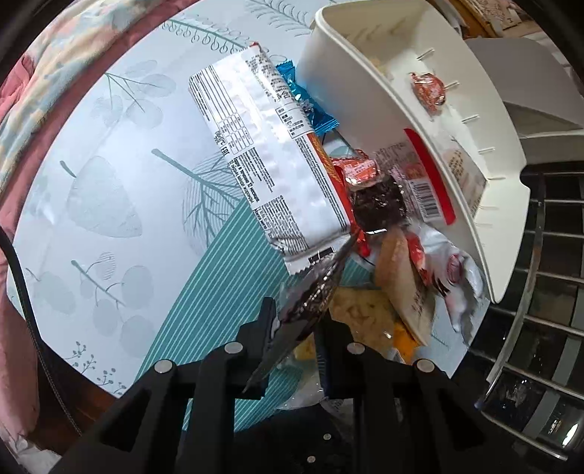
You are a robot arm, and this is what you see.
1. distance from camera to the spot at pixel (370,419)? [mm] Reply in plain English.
43 mm or so.
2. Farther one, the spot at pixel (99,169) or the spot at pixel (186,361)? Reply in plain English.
That's the spot at pixel (186,361).
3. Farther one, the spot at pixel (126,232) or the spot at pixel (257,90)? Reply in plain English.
The spot at pixel (126,232) is the farther one.
